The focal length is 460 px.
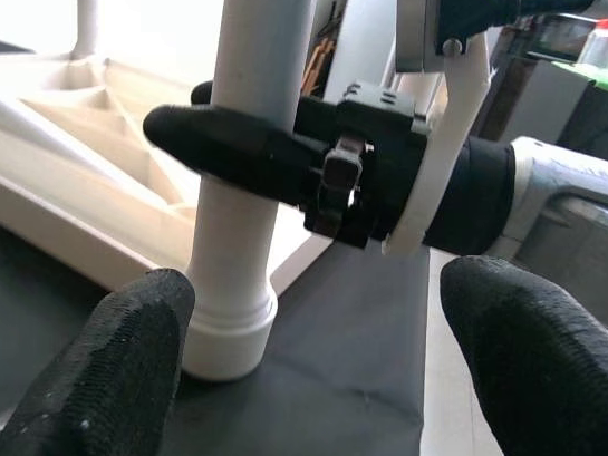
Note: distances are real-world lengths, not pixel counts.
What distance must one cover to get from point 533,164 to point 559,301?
4.46 inches

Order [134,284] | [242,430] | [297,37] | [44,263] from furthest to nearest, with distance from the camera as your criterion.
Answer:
[44,263] > [242,430] > [297,37] > [134,284]

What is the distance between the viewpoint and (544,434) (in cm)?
6.8

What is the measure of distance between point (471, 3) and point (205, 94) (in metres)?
0.120

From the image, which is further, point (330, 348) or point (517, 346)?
point (330, 348)

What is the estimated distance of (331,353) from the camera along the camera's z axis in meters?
0.276

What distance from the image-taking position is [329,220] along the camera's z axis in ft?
0.593

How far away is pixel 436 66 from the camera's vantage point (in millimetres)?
151

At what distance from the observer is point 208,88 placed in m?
0.210

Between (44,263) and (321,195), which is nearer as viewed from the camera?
(321,195)

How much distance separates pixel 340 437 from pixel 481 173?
5.55 inches

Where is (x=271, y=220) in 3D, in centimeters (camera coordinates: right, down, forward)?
(-1.5, -0.3, 21.1)

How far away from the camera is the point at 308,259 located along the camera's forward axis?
13.81 inches

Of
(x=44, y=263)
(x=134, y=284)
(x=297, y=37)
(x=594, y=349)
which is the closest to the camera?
(x=594, y=349)

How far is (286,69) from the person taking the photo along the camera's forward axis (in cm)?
17.5

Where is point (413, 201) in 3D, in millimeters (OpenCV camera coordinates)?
(40, -10, 170)

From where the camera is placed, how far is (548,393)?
68 millimetres

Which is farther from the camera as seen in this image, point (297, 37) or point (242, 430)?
point (242, 430)

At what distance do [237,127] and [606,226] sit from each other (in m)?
0.136

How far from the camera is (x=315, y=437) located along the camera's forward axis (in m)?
0.220

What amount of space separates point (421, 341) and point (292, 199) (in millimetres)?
175

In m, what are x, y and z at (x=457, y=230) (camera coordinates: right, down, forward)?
(0.061, 0.001, 0.183)

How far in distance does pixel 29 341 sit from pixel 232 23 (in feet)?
0.599
